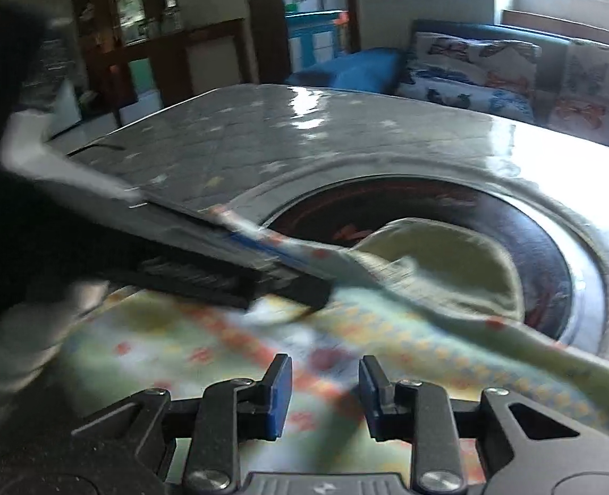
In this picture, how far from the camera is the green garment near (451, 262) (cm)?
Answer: 22.4
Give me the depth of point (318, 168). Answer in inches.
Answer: 15.1
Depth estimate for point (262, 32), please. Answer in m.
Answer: 2.501
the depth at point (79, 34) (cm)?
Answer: 378.3
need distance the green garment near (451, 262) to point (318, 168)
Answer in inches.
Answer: 7.7
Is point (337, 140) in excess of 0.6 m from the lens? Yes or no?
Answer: no
